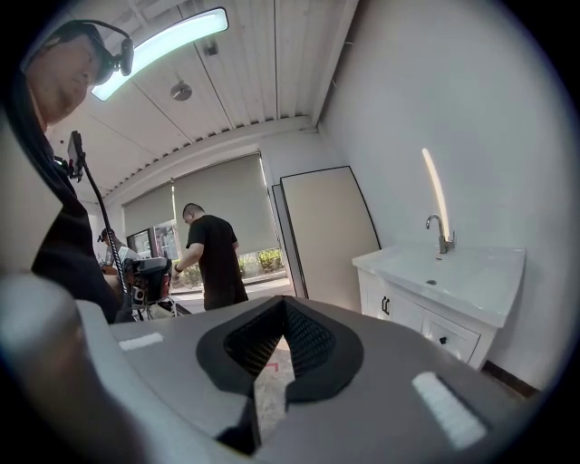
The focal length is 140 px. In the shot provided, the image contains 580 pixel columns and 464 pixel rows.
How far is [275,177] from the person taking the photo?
2046 millimetres

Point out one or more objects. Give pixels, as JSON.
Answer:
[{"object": "cabinet", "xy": [435, 313]}]

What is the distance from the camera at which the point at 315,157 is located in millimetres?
2050

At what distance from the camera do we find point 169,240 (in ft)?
7.252

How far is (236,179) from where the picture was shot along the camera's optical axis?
221.9 centimetres

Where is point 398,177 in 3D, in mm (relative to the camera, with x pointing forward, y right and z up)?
(946, 957, 442)

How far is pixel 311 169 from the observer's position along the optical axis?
80.23 inches

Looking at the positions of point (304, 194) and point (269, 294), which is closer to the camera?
point (304, 194)

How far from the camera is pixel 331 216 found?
1486mm

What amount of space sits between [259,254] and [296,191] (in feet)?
4.012

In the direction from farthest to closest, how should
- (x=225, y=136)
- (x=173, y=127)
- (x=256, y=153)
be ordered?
1. (x=256, y=153)
2. (x=225, y=136)
3. (x=173, y=127)

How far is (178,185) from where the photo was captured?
86.21 inches

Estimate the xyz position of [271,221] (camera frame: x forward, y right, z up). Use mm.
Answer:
(2204, -241, 118)

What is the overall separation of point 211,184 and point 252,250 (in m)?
1.374

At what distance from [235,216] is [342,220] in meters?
1.637

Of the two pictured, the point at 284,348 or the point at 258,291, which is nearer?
the point at 284,348

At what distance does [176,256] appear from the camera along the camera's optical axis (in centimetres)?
221.1

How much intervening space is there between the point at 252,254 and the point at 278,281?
0.623 m
